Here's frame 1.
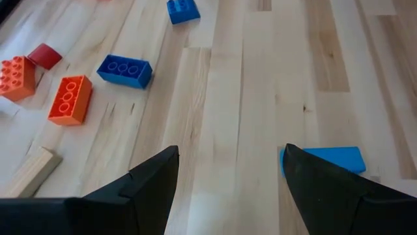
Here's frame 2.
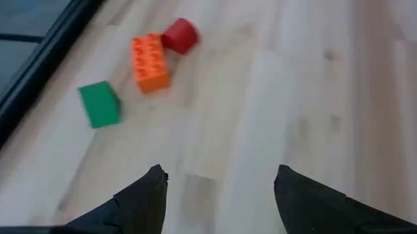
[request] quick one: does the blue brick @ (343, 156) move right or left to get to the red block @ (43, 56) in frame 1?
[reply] left
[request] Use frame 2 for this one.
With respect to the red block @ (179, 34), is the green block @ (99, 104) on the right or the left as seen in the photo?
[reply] left
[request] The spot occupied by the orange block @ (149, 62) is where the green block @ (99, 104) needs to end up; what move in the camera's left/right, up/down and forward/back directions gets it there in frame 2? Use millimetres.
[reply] right by 46 mm, up by 43 mm and forward by 12 mm
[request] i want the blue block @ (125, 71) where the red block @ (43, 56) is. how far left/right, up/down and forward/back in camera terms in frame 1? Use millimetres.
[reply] left by 138 mm, up by 31 mm and forward by 35 mm
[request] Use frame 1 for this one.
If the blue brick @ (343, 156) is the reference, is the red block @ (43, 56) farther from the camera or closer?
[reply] farther
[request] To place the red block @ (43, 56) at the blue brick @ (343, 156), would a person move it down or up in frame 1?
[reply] down
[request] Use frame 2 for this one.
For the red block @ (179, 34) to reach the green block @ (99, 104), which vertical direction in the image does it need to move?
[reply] down
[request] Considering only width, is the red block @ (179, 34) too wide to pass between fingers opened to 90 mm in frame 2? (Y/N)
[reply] N
